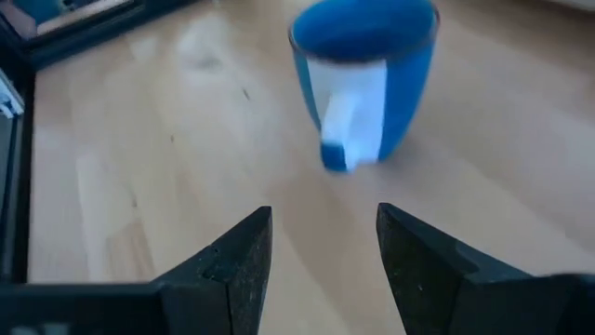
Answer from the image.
How close are the fingertips to the white handle at (346, 99), distance-wise? In cm, please. 8.8
How far away along the pointing direction is the blue mug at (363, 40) from the gripper fingertips? In cm, please. 13.3
lateral delta fingertips to the blue mug
In cm, please. right 3.5
